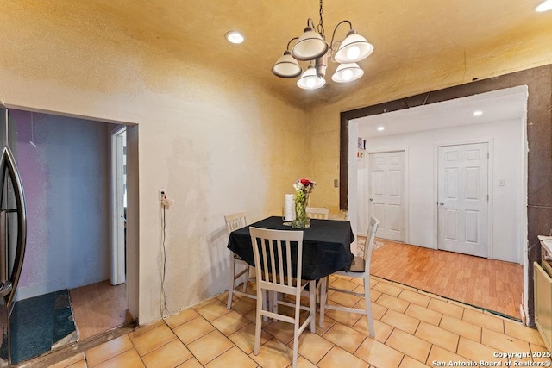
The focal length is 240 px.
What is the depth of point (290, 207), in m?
2.348
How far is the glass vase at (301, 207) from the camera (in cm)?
223.4
